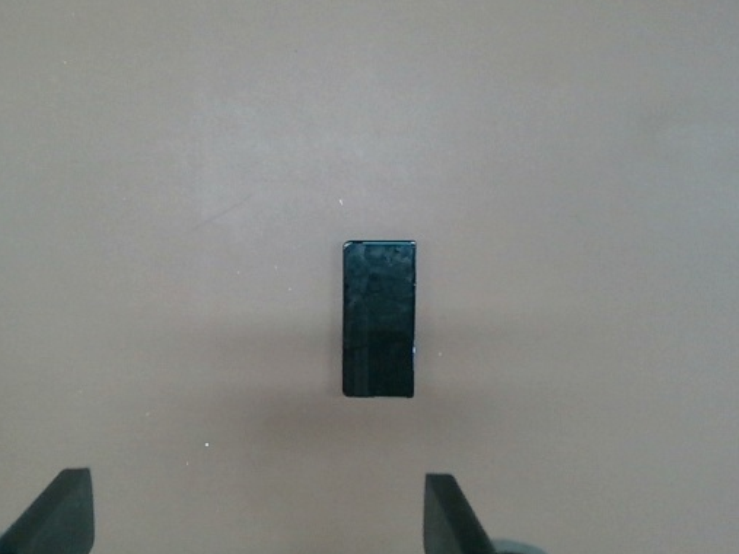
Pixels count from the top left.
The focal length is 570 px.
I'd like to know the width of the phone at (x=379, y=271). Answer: 7.0 cm
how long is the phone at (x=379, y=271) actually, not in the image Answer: 15.4 cm
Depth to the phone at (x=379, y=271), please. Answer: 55.5 cm
